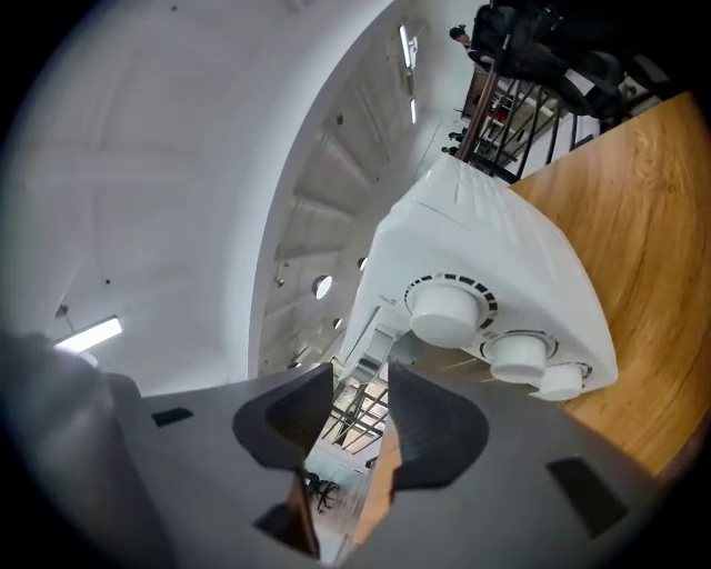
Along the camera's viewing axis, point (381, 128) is three hundred seventy centimetres out.
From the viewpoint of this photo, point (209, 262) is one hundred seventy centimetres away.
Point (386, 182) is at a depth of five hundred centimetres.
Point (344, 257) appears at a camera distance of five hundred eighty-six centimetres.
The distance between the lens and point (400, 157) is four hundred sixty-two centimetres.
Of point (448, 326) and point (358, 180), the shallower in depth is point (448, 326).
